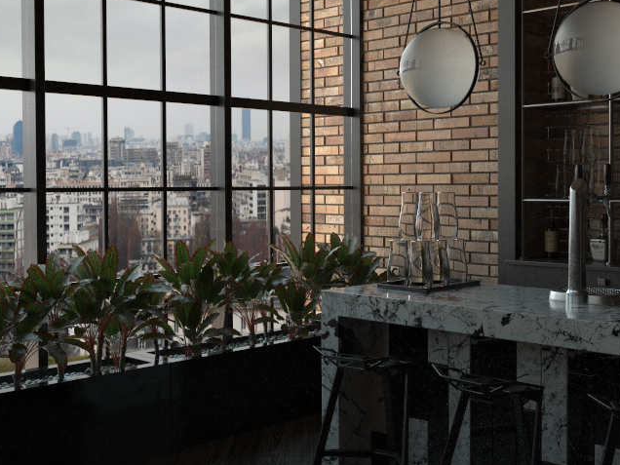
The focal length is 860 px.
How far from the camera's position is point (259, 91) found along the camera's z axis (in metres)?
5.52

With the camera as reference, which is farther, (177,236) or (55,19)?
(177,236)

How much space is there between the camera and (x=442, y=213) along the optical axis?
3.79 meters

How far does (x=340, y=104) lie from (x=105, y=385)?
109 inches

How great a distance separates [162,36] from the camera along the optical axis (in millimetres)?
4962

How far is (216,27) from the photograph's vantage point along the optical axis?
17.2 feet

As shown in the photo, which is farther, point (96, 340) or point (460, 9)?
point (460, 9)

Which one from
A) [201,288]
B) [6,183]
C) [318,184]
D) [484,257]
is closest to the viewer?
[6,183]

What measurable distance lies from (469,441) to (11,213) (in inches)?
98.7

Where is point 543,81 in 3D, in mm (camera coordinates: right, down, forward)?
(1490, -965, 5482)

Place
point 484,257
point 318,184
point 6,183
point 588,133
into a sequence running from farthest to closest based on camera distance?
point 318,184
point 484,257
point 588,133
point 6,183

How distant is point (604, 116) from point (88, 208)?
3101mm

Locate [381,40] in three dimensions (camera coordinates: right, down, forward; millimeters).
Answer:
(496, -1330, 5942)

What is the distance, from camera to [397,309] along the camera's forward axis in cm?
343

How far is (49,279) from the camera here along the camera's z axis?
4.15 meters

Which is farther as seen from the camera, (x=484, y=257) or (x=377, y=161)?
(x=377, y=161)

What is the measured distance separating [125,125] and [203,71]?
65 cm

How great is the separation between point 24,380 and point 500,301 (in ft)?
7.58

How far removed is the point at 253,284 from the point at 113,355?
2.83 feet

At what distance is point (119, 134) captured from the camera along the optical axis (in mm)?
4799

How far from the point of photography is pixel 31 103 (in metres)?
4.38

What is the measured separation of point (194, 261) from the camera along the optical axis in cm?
462

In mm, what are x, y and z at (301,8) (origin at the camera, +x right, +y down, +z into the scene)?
(-56, -1504, 5751)
